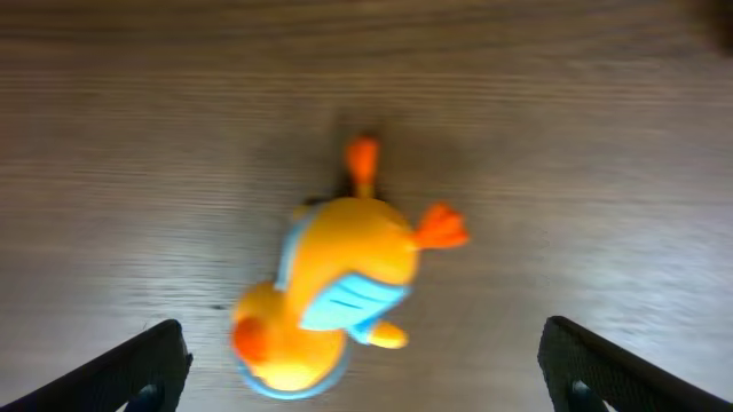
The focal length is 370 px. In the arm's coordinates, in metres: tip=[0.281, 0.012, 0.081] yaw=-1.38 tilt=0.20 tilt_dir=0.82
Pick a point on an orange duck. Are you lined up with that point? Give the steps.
Orange duck: pixel (326, 291)
Going straight down, the gripper lands at: (379, 258)
Gap right in the image ≈ -0.020 m
Gap up in the image ≈ -0.012 m
Image right, in the arm's axes = (cos(yaw), sin(yaw)) = (cos(-1.38), sin(-1.38)) = (0.190, -0.982)
Image up, in the arm's axes = (-sin(yaw), cos(yaw)) = (0.982, 0.190)
Move = gap right × image right + gap up × image up = -0.020 × (0.190, -0.982) + (-0.012) × (0.982, 0.190) = (-0.016, 0.017) m
Goal = tip + move = (0.281, 0.012) + (-0.016, 0.017) = (0.265, 0.029) m
Distance to move = √((-0.016)² + 0.017²) = 0.023 m
Lined up (within 0.02 m)? 0.023 ≥ 0.02, so no
